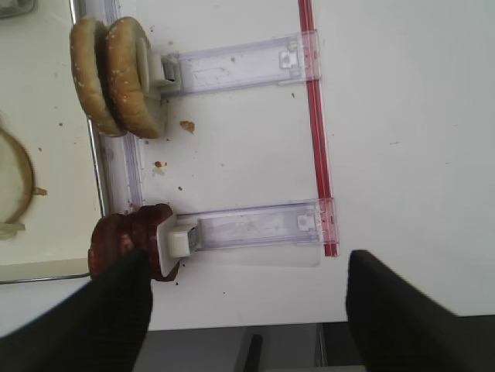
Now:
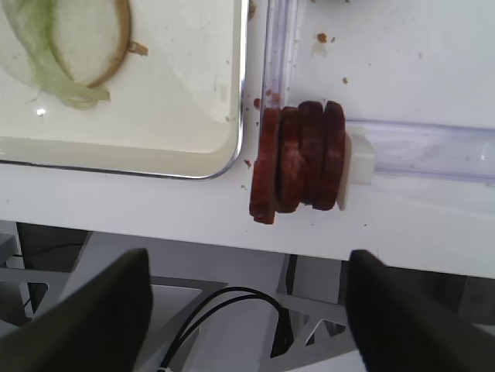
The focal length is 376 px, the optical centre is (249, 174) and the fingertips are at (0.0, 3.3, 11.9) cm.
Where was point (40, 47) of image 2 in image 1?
out of view
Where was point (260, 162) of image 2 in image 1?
[95, 250]
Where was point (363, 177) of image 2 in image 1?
[180, 250]
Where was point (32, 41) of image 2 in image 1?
out of view
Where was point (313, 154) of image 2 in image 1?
[140, 240]
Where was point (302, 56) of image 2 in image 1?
[147, 178]
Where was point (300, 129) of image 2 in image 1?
[131, 224]
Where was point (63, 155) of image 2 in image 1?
out of view
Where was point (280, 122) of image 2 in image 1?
[118, 223]
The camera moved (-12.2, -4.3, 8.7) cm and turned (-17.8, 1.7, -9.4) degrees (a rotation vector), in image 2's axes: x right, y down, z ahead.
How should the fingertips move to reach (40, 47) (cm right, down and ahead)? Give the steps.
In image 1: out of view, so can't triangulate
Estimated depth ≈ 21.7 cm
Right of the camera ≈ -11.9 cm
Down from the camera ≈ -7.2 cm
From the fingertips = (right, down, depth) - fingertips = (-11.9, -7.2, 21.7) - (0.0, 3.3, 11.9) = (-11.9, -10.5, 9.8) cm
Between the fingers? no
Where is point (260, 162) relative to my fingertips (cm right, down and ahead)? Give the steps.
In image 1: (95, 250)
Lens distortion: small
With the camera's turn undone = (95, 250) rotated by (17.8, -1.7, 9.4) degrees = (82, 105)
Parallax in x = 82 - 260 = -178 px
Pixels from centre = 82 - 249 = -167 px
Depth = (focal length · move right - pixels from centre · move ahead) / parallax = (376 · (-12.2) - (-167) · 8.7) / (-178) = (-4587.2 - (-1452.9)) / (-178) = -3134.3 / (-178) = 17.6 cm
Right of the camera = (x - centre x) · depth / focal length = (260 - 249) · 17.6 / 376 = 0.5 cm
Down from the camera = (y - centre y) · depth / focal length = (162 - 174) · 17.6 / 376 = -0.6 cm
From the fingertips = (right, down, depth) - fingertips = (0.5, -0.6, 17.6) - (0.0, 3.3, 11.9) = (0.5, -3.9, 5.7) cm
Between the fingers? no
